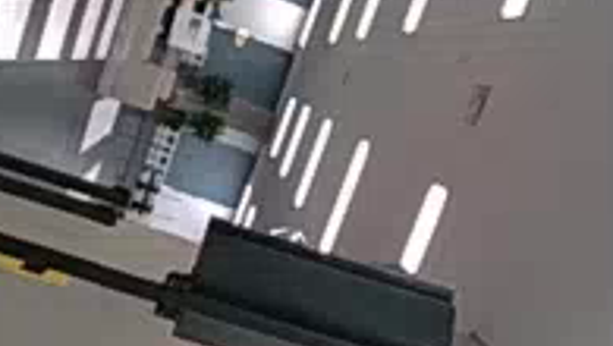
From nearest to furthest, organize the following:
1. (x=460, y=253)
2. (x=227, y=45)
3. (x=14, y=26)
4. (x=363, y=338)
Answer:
(x=363, y=338) < (x=14, y=26) < (x=460, y=253) < (x=227, y=45)

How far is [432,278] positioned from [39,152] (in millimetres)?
2796

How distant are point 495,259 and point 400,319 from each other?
1830 mm

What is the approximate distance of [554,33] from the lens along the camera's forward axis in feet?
12.027

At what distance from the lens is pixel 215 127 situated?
417.27 inches

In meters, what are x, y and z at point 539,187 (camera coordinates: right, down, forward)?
(1.099, 0.069, 3.302)

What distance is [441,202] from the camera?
4.353 meters

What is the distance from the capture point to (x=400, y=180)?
5.247 m

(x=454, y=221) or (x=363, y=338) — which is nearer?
(x=363, y=338)

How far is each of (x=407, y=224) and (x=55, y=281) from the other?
299.9 cm

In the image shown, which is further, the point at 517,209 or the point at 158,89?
the point at 158,89

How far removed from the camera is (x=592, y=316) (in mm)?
2633

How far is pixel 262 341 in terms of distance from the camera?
1.702 m

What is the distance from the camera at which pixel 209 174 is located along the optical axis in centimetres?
1092.7

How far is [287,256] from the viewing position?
5.790 feet

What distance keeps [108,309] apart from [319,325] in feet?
3.104

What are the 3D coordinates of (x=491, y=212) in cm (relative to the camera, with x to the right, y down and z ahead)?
(97.9, 21.1, 368.0)

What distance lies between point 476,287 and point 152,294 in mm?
2343

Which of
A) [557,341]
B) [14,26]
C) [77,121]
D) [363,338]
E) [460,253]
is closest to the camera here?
[363,338]

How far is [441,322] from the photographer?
5.977 feet

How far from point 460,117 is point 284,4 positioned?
6.650 metres

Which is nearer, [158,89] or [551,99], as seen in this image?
[551,99]

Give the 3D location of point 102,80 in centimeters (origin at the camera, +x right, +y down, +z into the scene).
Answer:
(-190.1, -86.1, 621.9)
